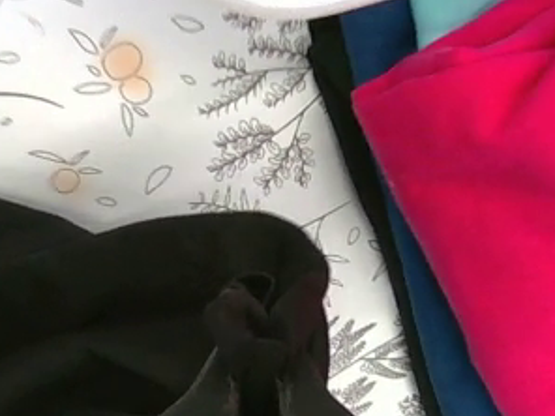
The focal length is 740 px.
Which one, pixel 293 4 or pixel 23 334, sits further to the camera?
pixel 23 334

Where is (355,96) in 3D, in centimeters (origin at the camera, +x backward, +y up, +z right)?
(-21.8, 3.2, 2.3)

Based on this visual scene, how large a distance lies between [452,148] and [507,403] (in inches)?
3.30

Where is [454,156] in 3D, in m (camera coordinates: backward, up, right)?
(-0.195, 0.013, 0.046)

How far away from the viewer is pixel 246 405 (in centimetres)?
11.6

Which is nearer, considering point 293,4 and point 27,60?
point 293,4

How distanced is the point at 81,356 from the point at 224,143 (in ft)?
0.276

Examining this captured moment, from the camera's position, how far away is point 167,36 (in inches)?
9.45

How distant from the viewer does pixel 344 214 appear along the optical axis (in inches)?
10.09

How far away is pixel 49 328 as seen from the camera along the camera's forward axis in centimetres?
23.7

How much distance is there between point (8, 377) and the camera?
0.234 metres

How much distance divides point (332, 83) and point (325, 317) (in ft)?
0.248

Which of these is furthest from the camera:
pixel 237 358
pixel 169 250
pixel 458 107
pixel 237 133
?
pixel 237 133

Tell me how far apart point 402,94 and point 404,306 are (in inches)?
3.44

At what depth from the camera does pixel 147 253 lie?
0.741 ft

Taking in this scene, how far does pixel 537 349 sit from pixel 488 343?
0.014 metres

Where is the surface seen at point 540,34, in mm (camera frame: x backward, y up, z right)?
(-198, 46, 69)

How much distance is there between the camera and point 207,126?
0.803 feet

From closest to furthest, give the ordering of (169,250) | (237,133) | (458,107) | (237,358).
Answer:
1. (237,358)
2. (458,107)
3. (169,250)
4. (237,133)

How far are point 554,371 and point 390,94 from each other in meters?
0.093

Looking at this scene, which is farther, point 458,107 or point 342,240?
point 342,240

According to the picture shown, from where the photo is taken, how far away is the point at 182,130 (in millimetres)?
243

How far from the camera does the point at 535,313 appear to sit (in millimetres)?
205
